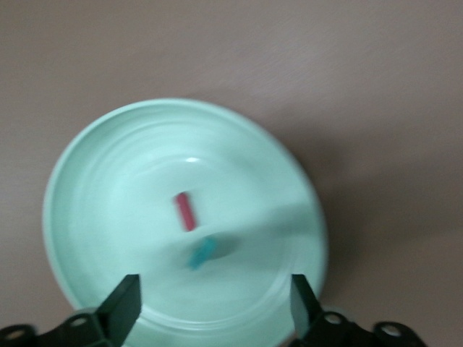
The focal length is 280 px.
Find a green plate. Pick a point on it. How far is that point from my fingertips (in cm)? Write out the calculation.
Where the fingertips would meet: at (216, 282), depth ≈ 16.4 cm
Green plate: at (108, 166), depth ≈ 20.4 cm
Forward = object depth - fingertip depth = 20.4 - 16.4 = 4.0 cm
Right of the fingertips ≈ -8.1 cm
Down from the fingertips ≈ -7.0 cm
Total distance = sqrt(forward^2 + right^2 + down^2) = sqrt(4.0^2 + (-8.1)^2 + (-7.0)^2) = 11.4 cm
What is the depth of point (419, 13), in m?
0.16
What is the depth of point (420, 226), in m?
0.19
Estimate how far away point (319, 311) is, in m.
0.11
